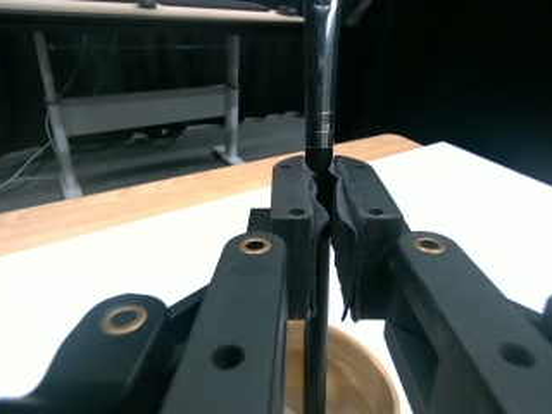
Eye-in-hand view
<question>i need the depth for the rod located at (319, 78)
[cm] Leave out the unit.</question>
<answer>9.2</answer>
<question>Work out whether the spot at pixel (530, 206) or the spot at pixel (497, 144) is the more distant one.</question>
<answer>spot at pixel (497, 144)</answer>
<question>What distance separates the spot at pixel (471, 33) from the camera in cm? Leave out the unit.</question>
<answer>98.6</answer>
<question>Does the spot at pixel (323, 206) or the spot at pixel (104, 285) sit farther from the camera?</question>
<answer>spot at pixel (104, 285)</answer>
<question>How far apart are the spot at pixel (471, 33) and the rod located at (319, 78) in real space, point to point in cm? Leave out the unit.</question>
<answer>112.4</answer>
